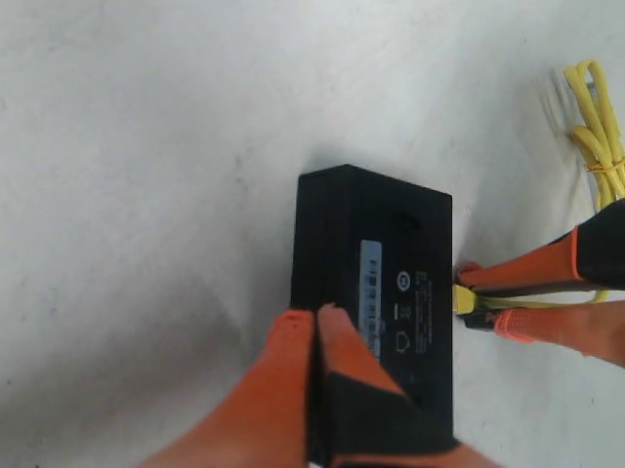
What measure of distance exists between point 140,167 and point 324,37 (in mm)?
83

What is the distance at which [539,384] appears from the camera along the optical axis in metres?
0.245

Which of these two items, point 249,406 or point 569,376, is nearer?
point 249,406

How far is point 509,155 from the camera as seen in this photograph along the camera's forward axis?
0.246 metres

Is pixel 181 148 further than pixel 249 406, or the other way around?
pixel 181 148

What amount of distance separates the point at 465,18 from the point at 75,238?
200 millimetres

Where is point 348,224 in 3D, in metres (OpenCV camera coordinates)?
(0.010, 0.003, 0.133)

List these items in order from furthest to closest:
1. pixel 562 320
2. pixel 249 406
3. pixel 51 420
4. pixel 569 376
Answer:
1. pixel 569 376
2. pixel 562 320
3. pixel 51 420
4. pixel 249 406

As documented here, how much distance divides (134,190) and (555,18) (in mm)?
289

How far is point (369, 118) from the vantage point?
177 mm

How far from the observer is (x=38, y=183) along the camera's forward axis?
104 millimetres

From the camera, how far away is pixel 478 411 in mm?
206

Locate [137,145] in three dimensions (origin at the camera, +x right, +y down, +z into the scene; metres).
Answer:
(-0.043, -0.016, 0.119)

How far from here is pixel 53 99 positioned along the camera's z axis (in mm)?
108

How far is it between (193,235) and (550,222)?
8.59 inches

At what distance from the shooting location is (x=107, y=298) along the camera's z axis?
0.111 metres

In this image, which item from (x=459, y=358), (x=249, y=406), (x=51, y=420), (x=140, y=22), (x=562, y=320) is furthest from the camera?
(x=459, y=358)

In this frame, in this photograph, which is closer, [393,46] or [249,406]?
[249,406]

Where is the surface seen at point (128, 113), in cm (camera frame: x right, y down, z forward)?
(-4.5, -2.4, 11.9)

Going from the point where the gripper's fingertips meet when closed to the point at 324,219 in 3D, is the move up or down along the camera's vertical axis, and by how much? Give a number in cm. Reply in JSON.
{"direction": "up", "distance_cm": 3.0}

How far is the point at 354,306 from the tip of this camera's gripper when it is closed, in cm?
1.6

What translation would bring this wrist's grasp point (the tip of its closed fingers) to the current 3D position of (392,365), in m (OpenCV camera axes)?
(0.021, 0.012, 0.018)

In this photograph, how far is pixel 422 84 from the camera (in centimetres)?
20.1

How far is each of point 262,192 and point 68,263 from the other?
5.6cm

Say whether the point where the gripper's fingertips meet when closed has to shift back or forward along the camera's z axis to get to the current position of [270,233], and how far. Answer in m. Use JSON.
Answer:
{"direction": "forward", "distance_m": 0.023}

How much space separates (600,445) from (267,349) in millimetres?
290

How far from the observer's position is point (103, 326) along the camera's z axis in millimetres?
110
